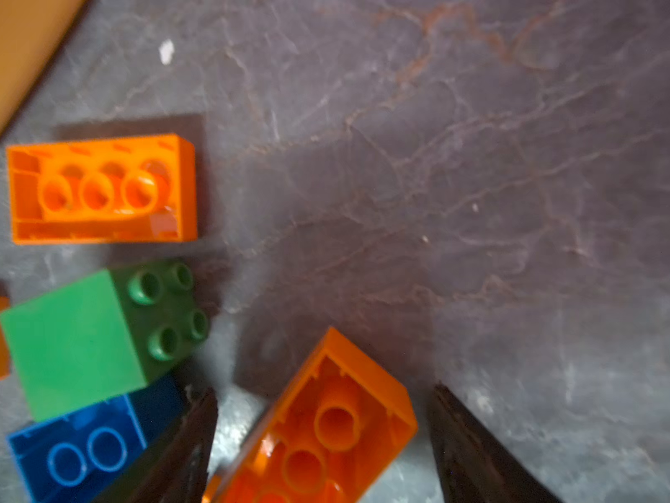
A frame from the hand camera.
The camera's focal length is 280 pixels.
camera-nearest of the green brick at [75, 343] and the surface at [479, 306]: green brick at [75, 343]
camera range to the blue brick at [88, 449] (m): 0.088
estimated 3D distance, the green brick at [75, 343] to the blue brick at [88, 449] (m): 0.038
